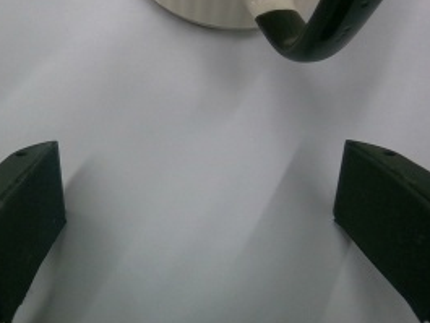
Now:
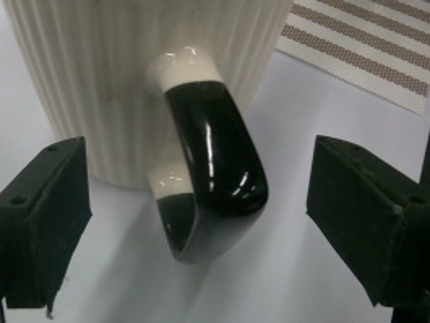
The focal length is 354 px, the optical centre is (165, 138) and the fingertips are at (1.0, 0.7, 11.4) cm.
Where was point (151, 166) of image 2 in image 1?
out of view
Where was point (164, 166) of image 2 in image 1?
out of view
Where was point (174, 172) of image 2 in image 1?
out of view
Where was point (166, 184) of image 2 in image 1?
out of view
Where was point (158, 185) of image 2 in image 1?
[256, 1]
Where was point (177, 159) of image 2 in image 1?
out of view
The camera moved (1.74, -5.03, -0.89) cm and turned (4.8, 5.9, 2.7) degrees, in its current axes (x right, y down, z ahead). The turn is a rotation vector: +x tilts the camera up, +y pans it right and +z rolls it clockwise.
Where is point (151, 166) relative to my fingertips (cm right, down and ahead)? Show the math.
In image 1: out of view, so can't triangulate
Estimated depth: about 12.3 cm
Right of the camera = (x - centre x) * depth / focal length = (151 - 165) * 12.3 / 354 = -0.5 cm
Down from the camera = (y - centre y) * depth / focal length = (166 - 138) * 12.3 / 354 = 1.0 cm
From the fingertips = (right, down, depth) - fingertips = (-0.5, 1.0, 12.3) - (1.0, 0.7, 11.4) = (-1.5, 0.3, 0.9) cm
Between the fingers? maybe
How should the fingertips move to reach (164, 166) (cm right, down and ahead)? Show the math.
In image 1: out of view, so can't triangulate
Estimated depth: about 12.2 cm
Right of the camera = (x - centre x) * depth / focal length = (164 - 165) * 12.2 / 354 = 0.0 cm
Down from the camera = (y - centre y) * depth / focal length = (166 - 138) * 12.2 / 354 = 1.0 cm
From the fingertips = (right, down, depth) - fingertips = (0.0, 1.0, 12.2) - (1.0, 0.7, 11.4) = (-1.0, 0.3, 0.8) cm
Between the fingers? maybe
